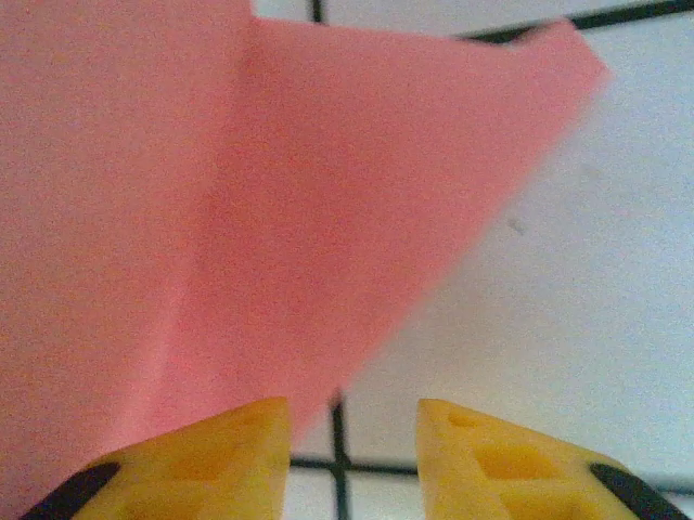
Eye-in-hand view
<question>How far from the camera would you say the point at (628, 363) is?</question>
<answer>~90 mm</answer>
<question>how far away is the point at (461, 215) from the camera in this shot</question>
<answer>~99 mm</answer>
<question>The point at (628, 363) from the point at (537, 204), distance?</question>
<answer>~39 mm</answer>
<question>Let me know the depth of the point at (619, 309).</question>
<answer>~91 mm</answer>
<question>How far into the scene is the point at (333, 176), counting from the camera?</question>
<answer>~107 mm</answer>
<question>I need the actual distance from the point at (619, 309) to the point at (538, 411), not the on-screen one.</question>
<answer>~28 mm</answer>
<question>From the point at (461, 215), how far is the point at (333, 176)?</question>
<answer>~33 mm</answer>
